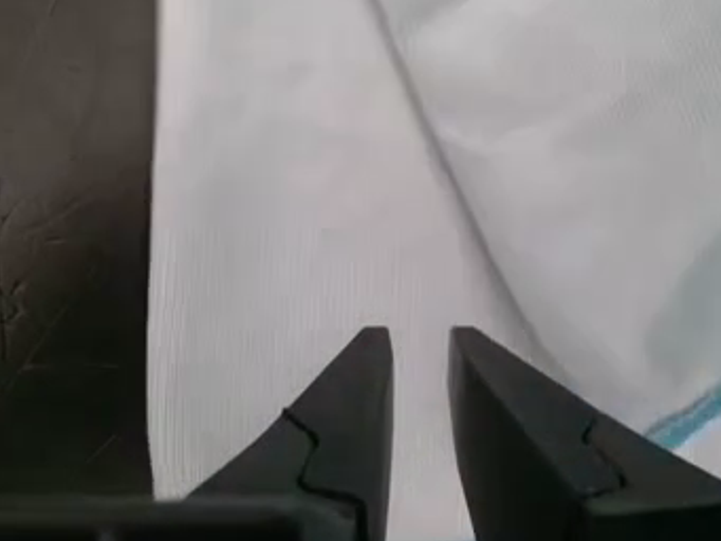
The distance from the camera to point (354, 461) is 65 mm.
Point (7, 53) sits 120 mm from the camera.
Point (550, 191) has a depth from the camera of 153 mm.
